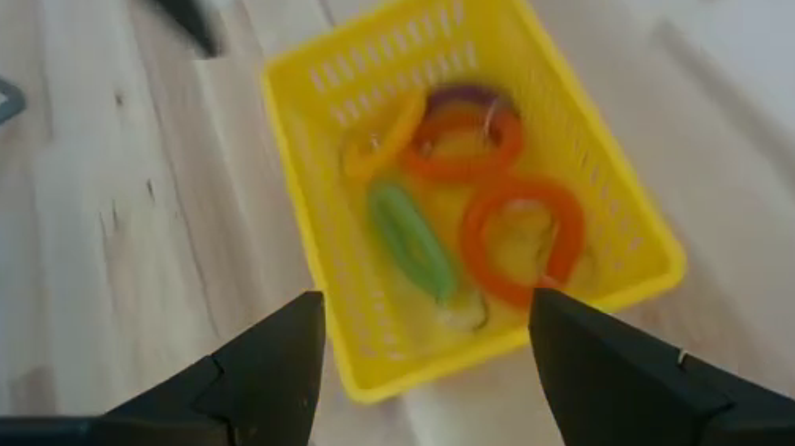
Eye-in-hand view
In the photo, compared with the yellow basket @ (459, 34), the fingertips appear lower.
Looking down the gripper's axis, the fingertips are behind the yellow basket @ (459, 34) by 155 millimeters.
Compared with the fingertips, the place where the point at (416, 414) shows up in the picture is lower.
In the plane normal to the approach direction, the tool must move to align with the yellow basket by 22 millimeters to the right and 57 millimeters up.
